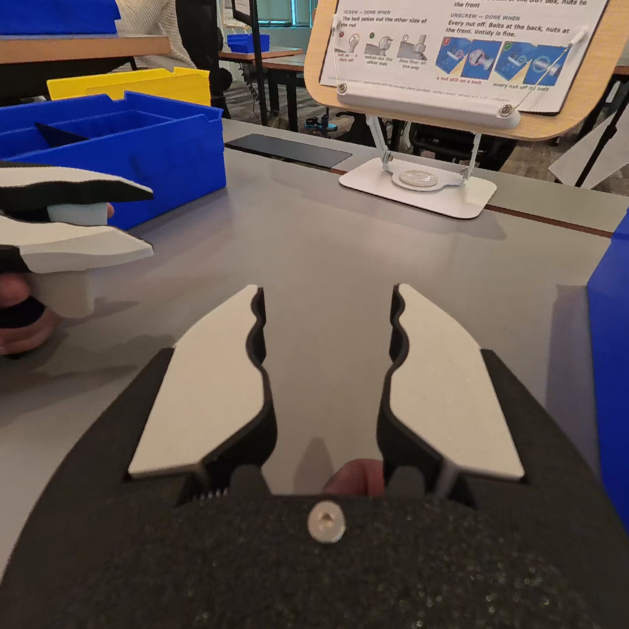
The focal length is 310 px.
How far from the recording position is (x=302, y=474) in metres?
0.183

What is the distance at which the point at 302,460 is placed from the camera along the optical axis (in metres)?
0.188

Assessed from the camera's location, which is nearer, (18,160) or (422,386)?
(422,386)

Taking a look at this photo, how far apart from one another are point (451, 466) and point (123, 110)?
0.653 m

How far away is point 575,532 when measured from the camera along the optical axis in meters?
0.050

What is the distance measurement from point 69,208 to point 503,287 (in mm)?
374

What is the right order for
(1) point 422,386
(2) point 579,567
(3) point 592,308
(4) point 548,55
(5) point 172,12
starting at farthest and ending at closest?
1. (5) point 172,12
2. (4) point 548,55
3. (3) point 592,308
4. (1) point 422,386
5. (2) point 579,567

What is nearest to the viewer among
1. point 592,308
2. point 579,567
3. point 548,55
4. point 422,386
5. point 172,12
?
point 579,567

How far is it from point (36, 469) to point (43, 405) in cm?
4.7

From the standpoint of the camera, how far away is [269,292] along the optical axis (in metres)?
0.302

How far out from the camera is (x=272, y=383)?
0.748ft

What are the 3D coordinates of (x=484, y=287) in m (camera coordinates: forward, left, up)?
(0.305, -0.177, 0.028)

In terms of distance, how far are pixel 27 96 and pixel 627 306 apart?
0.978 meters

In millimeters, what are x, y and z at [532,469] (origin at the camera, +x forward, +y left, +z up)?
(59, -43, -30)

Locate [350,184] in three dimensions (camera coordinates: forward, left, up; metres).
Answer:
(0.481, -0.061, 0.207)

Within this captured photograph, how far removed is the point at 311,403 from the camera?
216mm

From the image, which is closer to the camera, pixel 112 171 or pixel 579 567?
pixel 579 567

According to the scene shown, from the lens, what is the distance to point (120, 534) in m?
0.053

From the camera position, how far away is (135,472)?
62mm

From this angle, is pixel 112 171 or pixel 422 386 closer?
pixel 422 386

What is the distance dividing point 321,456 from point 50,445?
0.547 ft

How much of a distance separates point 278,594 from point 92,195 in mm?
257

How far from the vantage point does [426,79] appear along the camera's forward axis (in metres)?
0.342
